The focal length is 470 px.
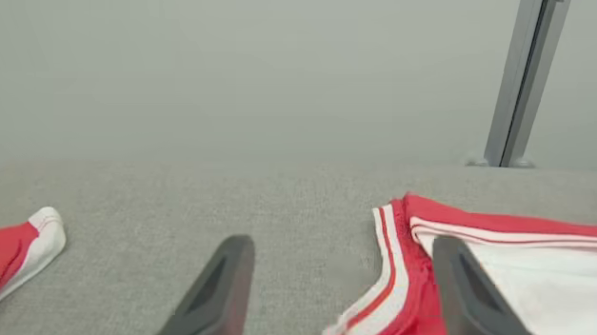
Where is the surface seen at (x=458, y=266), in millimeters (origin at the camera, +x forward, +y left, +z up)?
(89, -32, -20)

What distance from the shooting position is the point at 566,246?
252 millimetres

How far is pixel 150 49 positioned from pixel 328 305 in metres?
0.525

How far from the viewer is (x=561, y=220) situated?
30.5cm

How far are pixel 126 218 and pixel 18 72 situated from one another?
1.590ft

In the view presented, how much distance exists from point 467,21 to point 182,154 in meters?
0.443

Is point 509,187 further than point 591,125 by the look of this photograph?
No

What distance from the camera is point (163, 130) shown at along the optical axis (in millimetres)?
713

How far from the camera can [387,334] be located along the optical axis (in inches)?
7.50

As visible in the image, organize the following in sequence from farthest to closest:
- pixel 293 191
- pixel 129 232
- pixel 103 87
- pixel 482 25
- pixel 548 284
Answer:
1. pixel 103 87
2. pixel 482 25
3. pixel 293 191
4. pixel 129 232
5. pixel 548 284

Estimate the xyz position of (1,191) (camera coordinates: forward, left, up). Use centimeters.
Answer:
(37.0, 22.0, -1.9)

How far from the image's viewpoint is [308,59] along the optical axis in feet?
2.128

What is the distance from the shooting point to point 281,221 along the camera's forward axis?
31.1 cm

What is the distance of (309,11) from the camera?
2.044 ft

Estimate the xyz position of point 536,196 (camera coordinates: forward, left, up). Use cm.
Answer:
(34.0, -18.3, -2.2)

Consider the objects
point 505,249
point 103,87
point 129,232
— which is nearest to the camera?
point 505,249

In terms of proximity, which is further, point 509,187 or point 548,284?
point 509,187

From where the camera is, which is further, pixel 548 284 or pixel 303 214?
pixel 303 214

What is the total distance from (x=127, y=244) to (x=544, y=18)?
589mm

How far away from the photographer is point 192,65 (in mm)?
667

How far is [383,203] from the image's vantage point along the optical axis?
1.099ft

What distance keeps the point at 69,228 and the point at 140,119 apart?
0.417 metres

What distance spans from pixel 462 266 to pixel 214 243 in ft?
0.719
